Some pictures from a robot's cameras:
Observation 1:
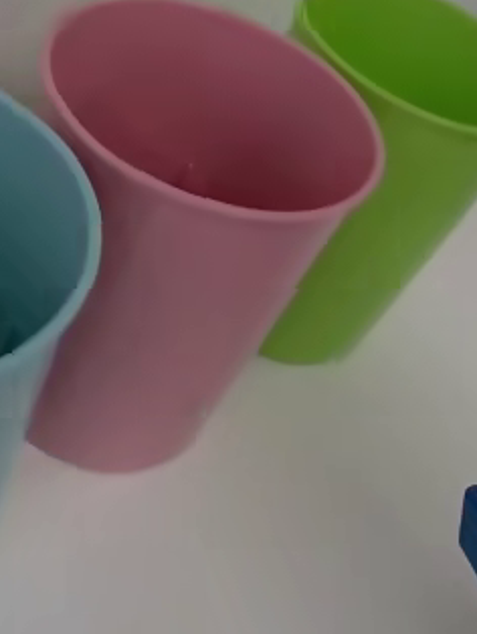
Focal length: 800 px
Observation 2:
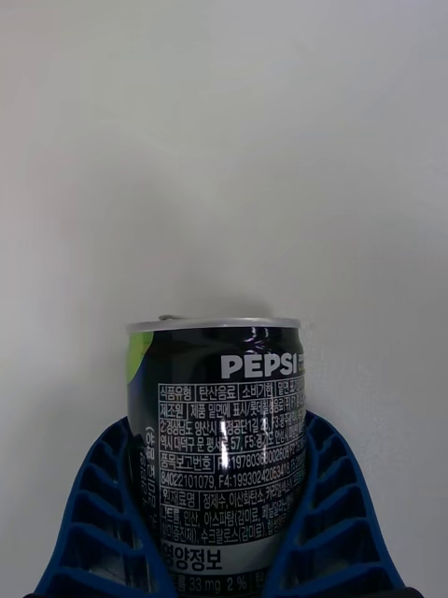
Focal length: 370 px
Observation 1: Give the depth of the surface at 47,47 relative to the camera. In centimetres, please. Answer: 32.3
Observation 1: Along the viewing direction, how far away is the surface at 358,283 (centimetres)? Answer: 52.5
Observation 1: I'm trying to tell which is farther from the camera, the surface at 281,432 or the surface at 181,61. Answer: surface at 281,432
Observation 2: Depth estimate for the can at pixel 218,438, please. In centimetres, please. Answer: 9.3
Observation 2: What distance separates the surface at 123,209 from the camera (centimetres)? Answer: 15.1
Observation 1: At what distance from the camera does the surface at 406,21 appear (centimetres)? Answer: 53.1
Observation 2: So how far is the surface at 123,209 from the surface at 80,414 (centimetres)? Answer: 8.2
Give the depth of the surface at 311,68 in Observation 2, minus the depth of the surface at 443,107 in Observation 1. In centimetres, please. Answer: -39.0
